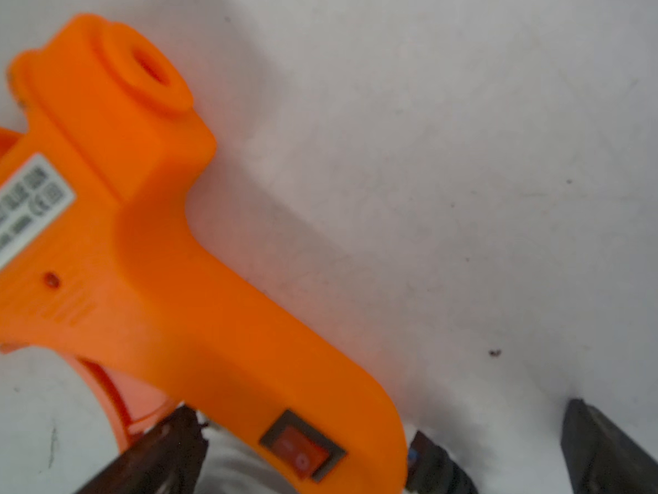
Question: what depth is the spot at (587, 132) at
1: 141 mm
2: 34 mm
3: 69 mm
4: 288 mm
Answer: 3

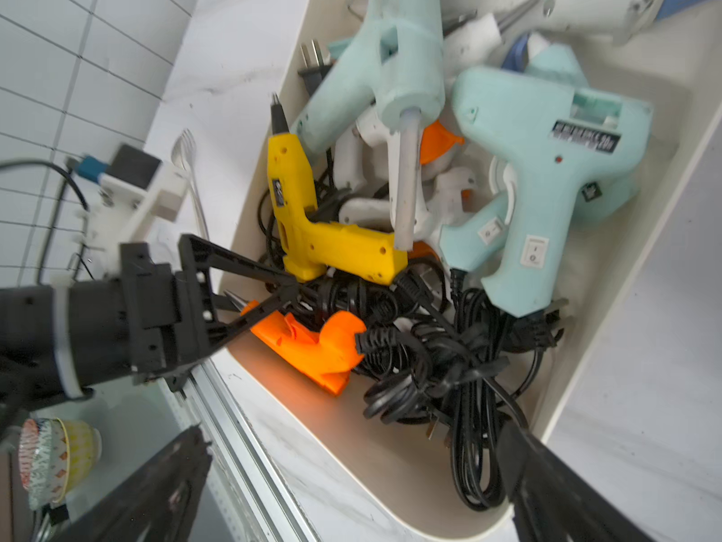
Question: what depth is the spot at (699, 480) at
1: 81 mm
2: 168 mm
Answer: 2

